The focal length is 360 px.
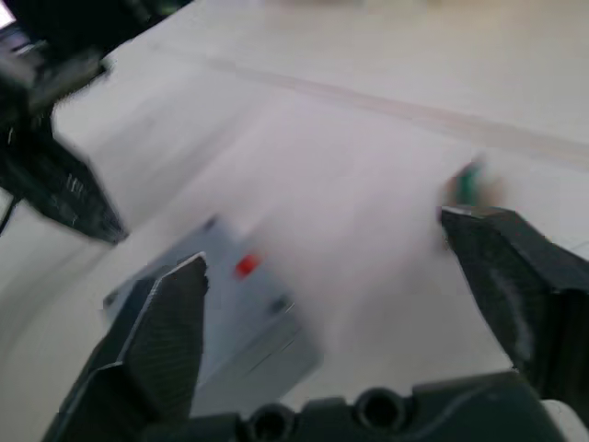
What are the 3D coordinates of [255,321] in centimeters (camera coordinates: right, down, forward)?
(-1.6, 4.0, 13.9)

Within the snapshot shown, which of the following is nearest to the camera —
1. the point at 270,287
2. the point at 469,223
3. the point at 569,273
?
the point at 569,273

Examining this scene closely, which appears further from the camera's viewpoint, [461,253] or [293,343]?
[293,343]

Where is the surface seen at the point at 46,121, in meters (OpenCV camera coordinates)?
(-0.118, -0.046, 0.167)

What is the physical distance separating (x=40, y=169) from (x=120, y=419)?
0.458 feet

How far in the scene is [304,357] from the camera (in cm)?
17.0

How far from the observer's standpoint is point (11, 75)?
0.155m

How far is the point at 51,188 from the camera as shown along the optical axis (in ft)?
0.518

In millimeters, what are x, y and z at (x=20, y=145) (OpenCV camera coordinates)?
(-128, -34, 165)

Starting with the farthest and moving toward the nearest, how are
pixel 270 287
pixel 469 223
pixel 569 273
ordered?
1. pixel 270 287
2. pixel 469 223
3. pixel 569 273

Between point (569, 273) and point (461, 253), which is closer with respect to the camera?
point (569, 273)

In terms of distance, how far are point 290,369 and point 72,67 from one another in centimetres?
17.2

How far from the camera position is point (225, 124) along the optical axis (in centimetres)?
33.4

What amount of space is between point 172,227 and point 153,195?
1.78 inches

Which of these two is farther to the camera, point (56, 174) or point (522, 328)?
point (56, 174)

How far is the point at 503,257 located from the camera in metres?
0.071

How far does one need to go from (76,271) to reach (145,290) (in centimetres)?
21.5

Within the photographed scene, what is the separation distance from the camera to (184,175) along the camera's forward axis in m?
0.296

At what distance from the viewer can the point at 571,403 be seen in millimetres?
63

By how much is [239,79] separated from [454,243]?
1.126 feet

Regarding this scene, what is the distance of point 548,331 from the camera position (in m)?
0.061

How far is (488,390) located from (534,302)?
24 millimetres

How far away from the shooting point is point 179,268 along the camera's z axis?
9.0 centimetres
